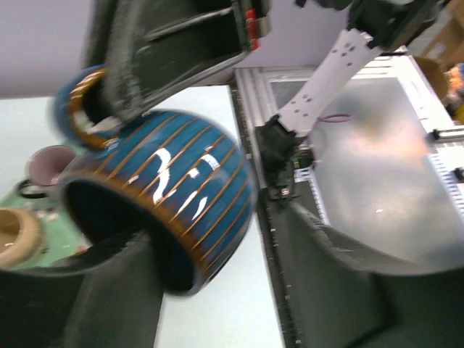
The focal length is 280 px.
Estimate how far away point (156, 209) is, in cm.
9.8
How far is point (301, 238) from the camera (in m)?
0.096
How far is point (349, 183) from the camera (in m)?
0.674
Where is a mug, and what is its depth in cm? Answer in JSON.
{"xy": [170, 174], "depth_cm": 10.2}
